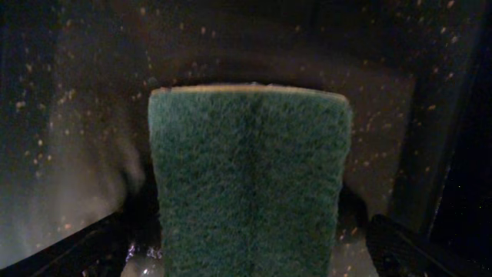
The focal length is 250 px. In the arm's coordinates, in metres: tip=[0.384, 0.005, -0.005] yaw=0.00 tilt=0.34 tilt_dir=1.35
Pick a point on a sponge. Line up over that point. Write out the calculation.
Sponge: at (250, 177)
Spot straight below the gripper: (245, 227)
Error right in the image ≈ 0.000 m
Error up in the image ≈ 0.023 m
Image right, in the arm's axes = (cos(yaw), sin(yaw)) = (cos(0.00), sin(0.00)) = (1.000, 0.000)
Image up, in the arm's axes = (-sin(yaw), cos(yaw)) = (0.000, 1.000)
Move = error right * image right + error up * image up = 0.000 * (1.000, 0.000) + 0.023 * (0.000, 1.000) = (0.000, 0.023) m
Target = tip + move = (0.384, 0.005) + (0.000, 0.023) = (0.384, 0.028) m
Length of the move = sqrt(0.000^2 + 0.023^2) = 0.023 m
Lined up before moving (within 0.02 m)? 0.023 >= 0.02, so no
